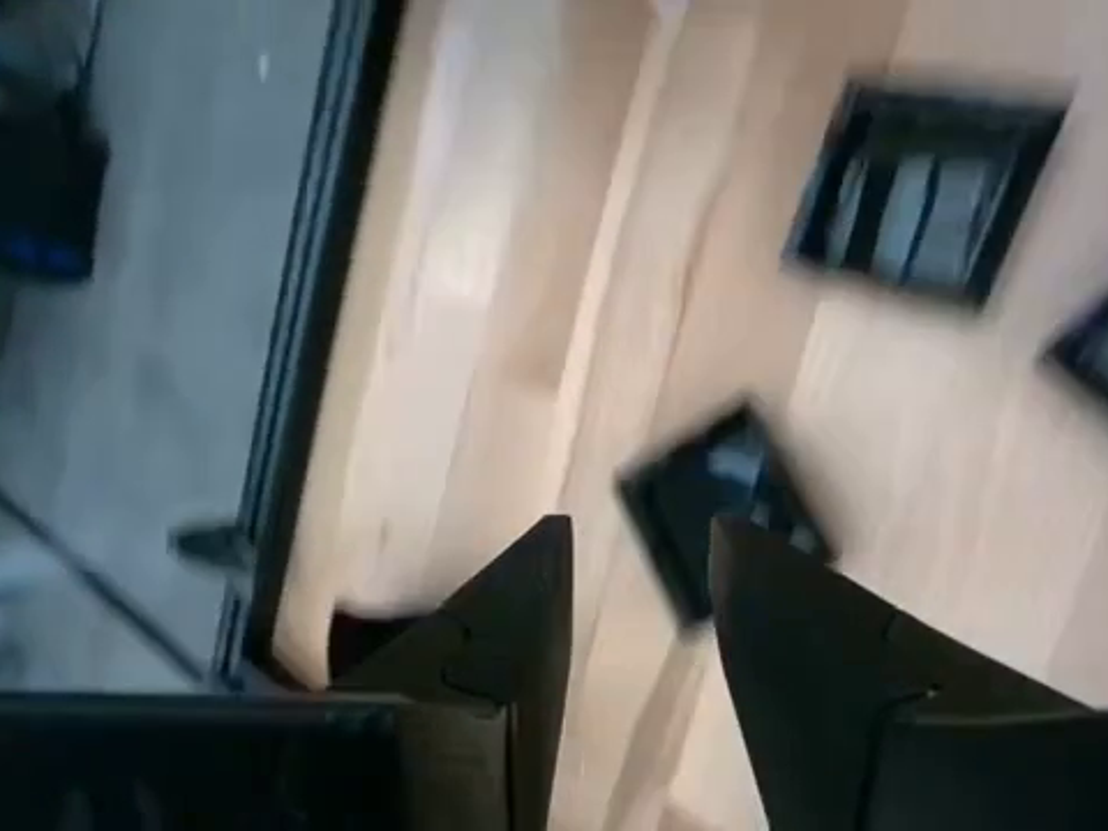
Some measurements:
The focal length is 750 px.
Operator: If this photo were printed on thin paper and viewed from the printed side, on which side would the small square black dish at (933,153) be: right or left?
Robot: right
Operator: Suppose a sheet of paper hides the photo's left half. Would most of the small square black dish at (933,153) be hidden?
Robot: no
